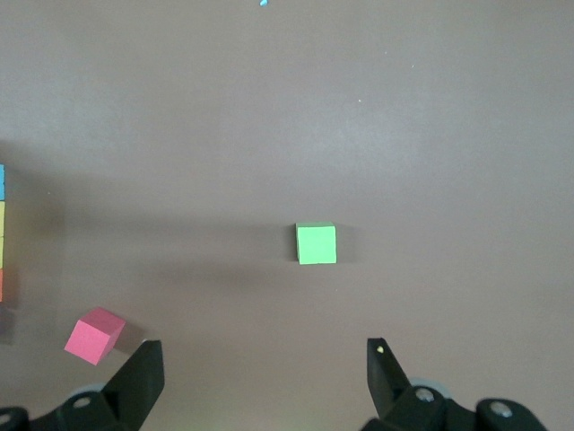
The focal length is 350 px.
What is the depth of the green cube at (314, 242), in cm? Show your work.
Real size ≈ 6.1 cm
Edge pixels: (297, 243), (336, 242)
Apparent size = √((336 − 297)² + (243 − 242)²) = 39 px
Distance = focal length × real size ÷ apparent size = 350 × 6.1 ÷ 39 = 54.7 cm
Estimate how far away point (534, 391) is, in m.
0.635
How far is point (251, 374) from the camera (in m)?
0.640
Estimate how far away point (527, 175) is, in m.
0.587
